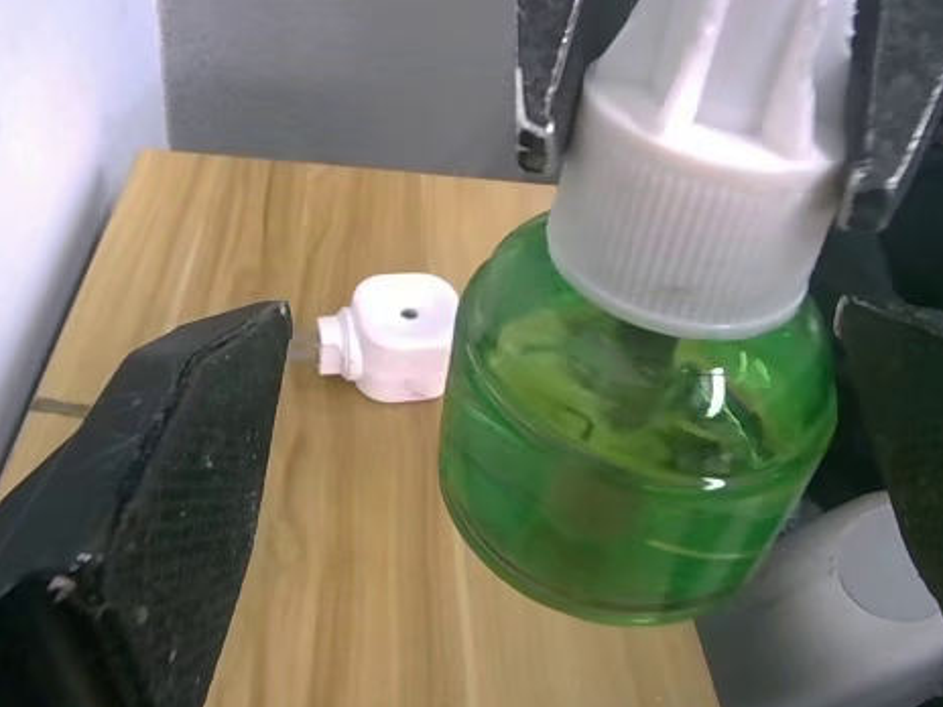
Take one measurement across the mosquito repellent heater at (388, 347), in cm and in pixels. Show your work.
Real size ~ 6.7 cm
Edges: (388, 275), (388, 403)
Size in the image = 403 - 275 = 128 px
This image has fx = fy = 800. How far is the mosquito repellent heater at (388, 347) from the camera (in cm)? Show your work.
Distance from the camera = focal length * real size / size in the image = 800 * 6.7 / 128 = 41.9 cm
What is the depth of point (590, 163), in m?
0.08
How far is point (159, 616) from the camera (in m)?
0.06
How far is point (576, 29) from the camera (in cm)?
8.4
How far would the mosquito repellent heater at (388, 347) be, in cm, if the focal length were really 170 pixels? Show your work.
Distance from the camera = focal length * real size / size in the image = 170 * 6.7 / 128 = 8.9 cm
